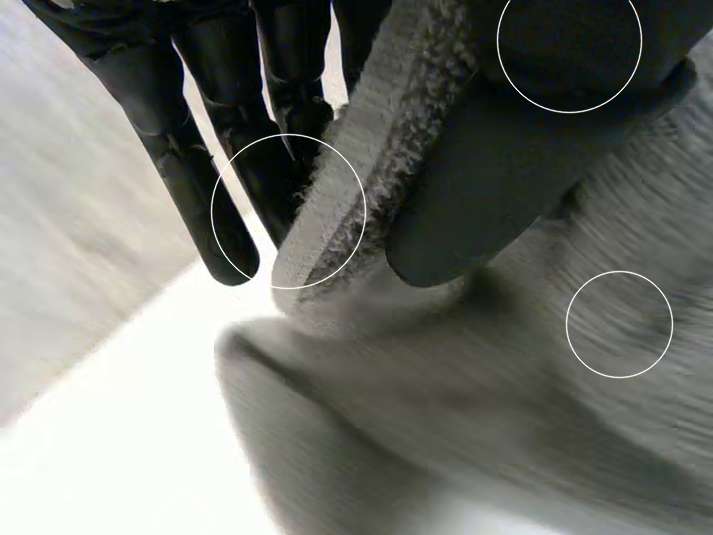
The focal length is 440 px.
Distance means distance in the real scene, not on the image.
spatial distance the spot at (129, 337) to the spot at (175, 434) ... 230 mm
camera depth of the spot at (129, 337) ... 512 mm
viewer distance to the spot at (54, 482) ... 343 mm
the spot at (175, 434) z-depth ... 329 mm
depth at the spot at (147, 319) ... 532 mm
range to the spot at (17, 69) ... 497 mm
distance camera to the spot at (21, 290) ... 491 mm
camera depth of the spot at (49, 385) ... 504 mm
